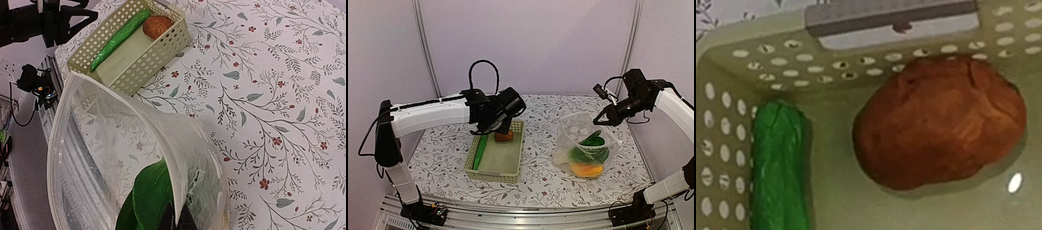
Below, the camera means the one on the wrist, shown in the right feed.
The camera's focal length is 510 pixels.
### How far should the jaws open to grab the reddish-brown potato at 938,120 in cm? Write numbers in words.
Nine centimetres

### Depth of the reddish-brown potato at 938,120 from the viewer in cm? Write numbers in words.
Twenty-four centimetres

